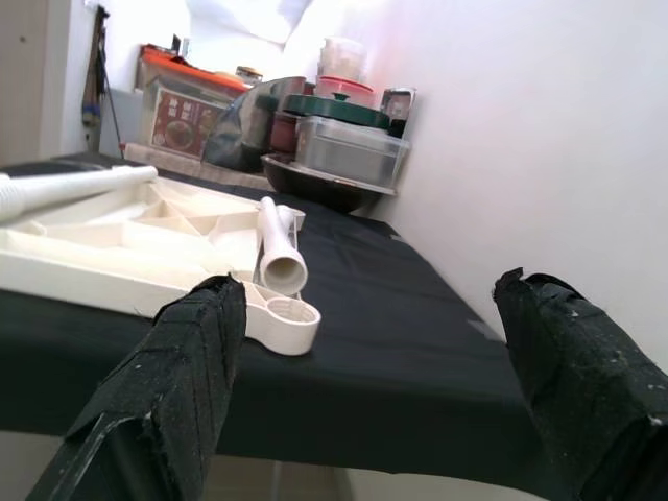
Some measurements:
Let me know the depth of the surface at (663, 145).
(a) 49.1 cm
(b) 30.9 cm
(a)
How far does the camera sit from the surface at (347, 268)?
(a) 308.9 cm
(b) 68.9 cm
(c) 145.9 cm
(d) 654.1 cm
(b)
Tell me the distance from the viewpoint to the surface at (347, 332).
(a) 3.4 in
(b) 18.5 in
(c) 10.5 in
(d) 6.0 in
(b)
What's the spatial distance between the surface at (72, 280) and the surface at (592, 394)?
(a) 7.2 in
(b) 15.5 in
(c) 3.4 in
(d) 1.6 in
(b)
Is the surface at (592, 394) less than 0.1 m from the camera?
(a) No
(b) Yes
(b)
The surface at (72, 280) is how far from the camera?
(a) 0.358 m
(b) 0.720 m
(a)
